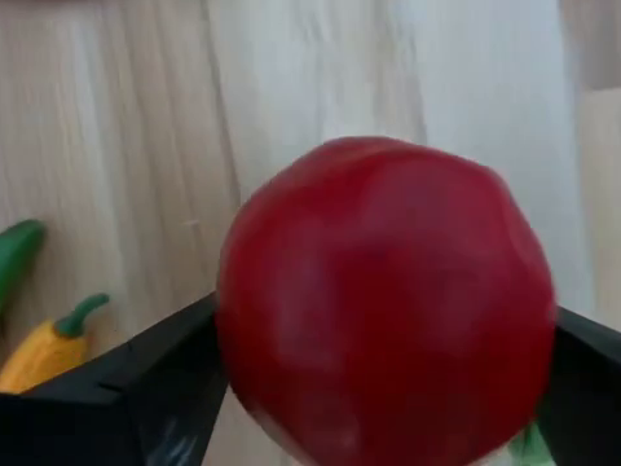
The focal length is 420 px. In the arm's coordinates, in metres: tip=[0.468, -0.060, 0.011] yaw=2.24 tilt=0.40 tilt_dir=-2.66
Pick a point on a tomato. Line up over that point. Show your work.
Tomato: at (388, 310)
Where the gripper would land: (368, 306)
Offset right in the image: about -0.006 m (as if seen from straight overhead; perspective puts the point's pixel right of the landing spot)
Offset up in the image: about 0.006 m
Image right, in the arm's axes = (cos(yaw), sin(yaw)) = (cos(2.24), sin(2.24)) = (-0.620, 0.784)
Image up, in the arm's axes = (-sin(yaw), cos(yaw)) = (-0.784, -0.620)
Move = offset right * image right + offset up * image up = -0.006 * (-0.620, 0.784) + 0.006 * (-0.784, -0.620) = (-0.001, -0.008) m
Goal = tip + move = (0.468, -0.060) + (-0.001, -0.008) = (0.467, -0.068) m
Distance to move = sqrt((-0.001)^2 + (-0.008)^2) = 0.008 m
Lined up before moving (within 0.02 m)? 0.008 < 0.02, so yes
